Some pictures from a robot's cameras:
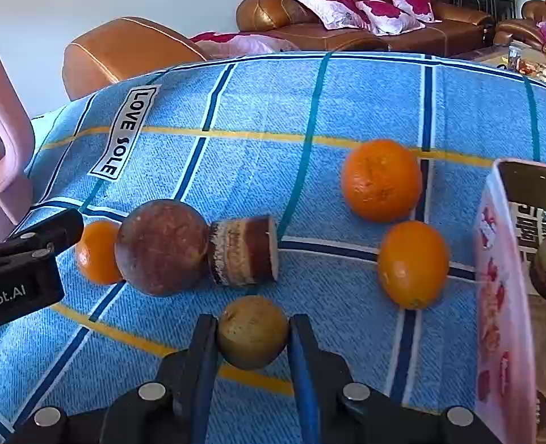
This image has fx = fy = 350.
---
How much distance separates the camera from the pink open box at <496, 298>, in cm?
11.9
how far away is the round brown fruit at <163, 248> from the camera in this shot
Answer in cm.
15.2
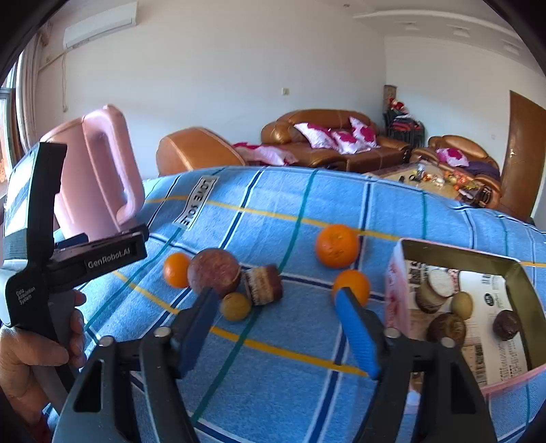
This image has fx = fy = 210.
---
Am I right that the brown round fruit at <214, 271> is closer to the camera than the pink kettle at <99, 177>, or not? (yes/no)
Yes.
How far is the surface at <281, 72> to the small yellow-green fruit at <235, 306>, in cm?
278.1
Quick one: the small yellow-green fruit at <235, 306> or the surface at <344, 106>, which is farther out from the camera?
surface at <344, 106>
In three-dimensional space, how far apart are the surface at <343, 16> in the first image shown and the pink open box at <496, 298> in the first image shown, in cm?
211.3
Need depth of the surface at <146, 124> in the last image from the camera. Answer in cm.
154.5
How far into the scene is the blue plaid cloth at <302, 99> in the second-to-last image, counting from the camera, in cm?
23.5
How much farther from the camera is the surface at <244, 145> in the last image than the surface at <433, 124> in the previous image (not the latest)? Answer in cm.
148.1
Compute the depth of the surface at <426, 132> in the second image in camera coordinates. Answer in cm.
283.1
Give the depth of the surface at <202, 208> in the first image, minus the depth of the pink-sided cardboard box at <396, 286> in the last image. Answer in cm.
7.7
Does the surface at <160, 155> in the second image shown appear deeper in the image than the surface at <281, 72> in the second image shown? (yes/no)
No.
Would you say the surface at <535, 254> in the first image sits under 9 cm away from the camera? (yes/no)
No.
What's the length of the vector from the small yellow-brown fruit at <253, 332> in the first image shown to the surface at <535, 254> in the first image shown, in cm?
15.2
